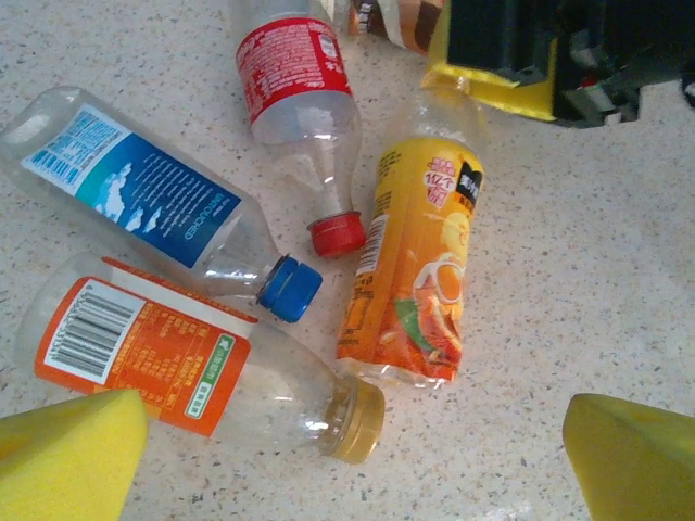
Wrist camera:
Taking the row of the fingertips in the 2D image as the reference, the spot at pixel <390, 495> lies below it.
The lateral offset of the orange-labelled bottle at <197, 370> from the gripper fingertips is 63 mm left.
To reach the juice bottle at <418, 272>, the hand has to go right.
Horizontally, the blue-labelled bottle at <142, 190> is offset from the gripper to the left.
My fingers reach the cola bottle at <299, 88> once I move 30 mm left, 52 mm up and 171 mm forward.
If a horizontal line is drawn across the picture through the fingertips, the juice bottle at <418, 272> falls above it.
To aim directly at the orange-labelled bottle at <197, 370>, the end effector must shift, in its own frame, down.
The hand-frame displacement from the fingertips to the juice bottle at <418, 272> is 31 mm right, 26 mm down and 112 mm forward.
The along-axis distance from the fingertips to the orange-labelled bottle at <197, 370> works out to 62 mm.
